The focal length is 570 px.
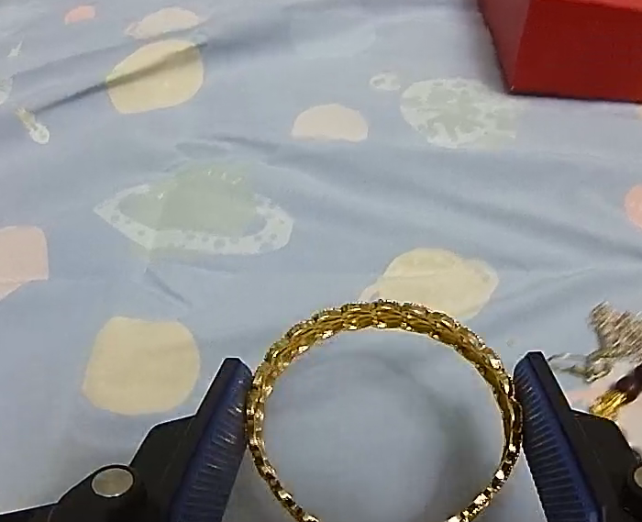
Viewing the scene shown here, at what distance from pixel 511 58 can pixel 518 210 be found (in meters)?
0.075

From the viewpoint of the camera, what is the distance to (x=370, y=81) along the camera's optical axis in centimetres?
23.7

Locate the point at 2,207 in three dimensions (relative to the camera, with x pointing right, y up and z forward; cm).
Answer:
(-12.6, 1.9, 19.9)

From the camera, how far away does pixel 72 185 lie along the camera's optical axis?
8.05 inches

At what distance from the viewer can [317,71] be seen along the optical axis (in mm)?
243

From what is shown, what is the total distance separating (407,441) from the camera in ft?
0.470

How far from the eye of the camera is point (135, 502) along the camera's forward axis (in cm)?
7.7

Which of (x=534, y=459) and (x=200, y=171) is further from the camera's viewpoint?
(x=200, y=171)

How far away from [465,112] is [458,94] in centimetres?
1.3

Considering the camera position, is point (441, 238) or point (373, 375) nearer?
point (373, 375)

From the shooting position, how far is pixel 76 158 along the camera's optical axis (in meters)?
0.214

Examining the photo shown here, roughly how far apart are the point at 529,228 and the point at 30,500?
17.8 centimetres

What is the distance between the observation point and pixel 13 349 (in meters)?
0.161

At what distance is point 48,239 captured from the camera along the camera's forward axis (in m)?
0.188

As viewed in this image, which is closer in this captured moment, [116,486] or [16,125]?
[116,486]

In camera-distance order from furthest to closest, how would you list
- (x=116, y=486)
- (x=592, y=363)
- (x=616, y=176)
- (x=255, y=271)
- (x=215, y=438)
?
(x=616, y=176), (x=255, y=271), (x=592, y=363), (x=215, y=438), (x=116, y=486)

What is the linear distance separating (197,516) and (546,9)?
20.7 centimetres

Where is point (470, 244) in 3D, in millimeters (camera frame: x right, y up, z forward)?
(49, 5, 182)

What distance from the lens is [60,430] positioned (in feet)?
0.468

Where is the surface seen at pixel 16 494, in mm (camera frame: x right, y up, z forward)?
(-86, -65, 133)

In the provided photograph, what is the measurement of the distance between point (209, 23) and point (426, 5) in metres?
0.114

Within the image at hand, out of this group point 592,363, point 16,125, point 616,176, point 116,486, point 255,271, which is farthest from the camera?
point 16,125

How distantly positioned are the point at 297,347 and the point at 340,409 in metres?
0.031
